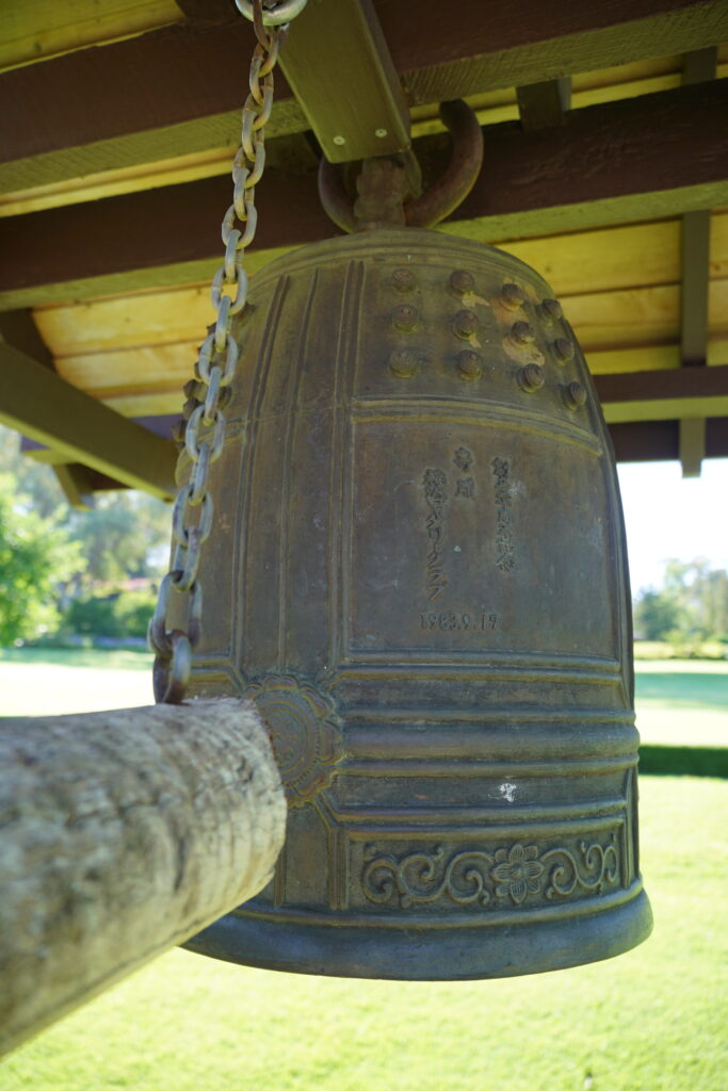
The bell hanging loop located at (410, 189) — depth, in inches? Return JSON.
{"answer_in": 71.8}
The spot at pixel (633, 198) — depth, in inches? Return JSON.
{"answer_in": 74.5}
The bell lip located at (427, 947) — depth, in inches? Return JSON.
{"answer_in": 56.2}
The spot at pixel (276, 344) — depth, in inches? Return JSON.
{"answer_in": 66.0}
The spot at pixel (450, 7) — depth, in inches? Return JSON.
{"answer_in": 62.5}
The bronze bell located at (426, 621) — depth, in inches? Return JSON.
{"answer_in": 59.0}
